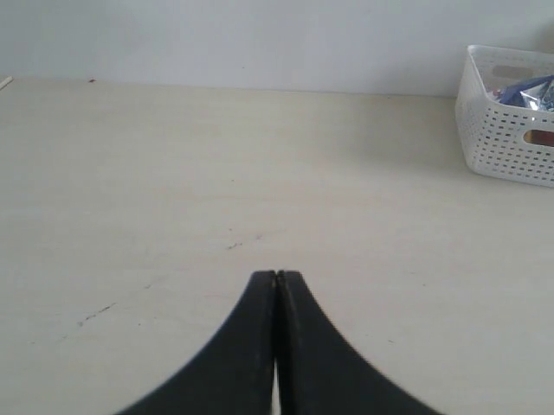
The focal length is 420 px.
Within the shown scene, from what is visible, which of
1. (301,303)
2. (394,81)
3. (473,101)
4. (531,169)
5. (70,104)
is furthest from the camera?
(394,81)

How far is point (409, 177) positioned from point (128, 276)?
310 mm

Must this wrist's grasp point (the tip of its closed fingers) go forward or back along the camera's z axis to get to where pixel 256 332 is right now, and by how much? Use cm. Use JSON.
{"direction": "back", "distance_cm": 3.6}

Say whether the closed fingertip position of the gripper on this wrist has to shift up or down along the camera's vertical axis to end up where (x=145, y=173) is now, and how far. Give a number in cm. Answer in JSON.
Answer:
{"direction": "up", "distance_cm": 4.8}

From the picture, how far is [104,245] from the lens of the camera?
0.364m

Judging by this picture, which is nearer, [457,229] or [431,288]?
[431,288]

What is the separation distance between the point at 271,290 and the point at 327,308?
23.5 cm

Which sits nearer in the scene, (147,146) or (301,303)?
(301,303)

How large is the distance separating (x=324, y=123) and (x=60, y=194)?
1.079ft

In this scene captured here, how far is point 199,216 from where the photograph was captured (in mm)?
402

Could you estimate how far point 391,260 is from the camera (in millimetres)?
368

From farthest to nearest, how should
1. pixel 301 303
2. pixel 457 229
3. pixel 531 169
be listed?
pixel 531 169, pixel 457 229, pixel 301 303

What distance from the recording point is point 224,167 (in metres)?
0.472

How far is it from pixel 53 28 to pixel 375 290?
55.0cm

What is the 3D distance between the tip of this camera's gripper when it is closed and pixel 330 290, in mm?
227

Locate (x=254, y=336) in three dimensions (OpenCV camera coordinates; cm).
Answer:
(-0.4, 2.8, 8.1)

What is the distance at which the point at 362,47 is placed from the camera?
2.014ft

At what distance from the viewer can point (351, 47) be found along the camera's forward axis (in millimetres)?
614

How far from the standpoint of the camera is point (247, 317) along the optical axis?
0.089 metres

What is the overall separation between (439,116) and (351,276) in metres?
0.356

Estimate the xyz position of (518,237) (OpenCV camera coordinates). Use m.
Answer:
(0.228, 0.046, 0.404)

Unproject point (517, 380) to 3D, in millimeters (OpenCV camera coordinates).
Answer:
(160, 127, 284)

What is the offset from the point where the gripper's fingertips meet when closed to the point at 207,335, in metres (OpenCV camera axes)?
(-0.049, 0.070, 0.179)

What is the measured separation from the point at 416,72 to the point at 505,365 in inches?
17.97

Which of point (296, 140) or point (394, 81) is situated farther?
point (394, 81)

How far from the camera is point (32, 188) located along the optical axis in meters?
0.422

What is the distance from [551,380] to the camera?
28.5 centimetres
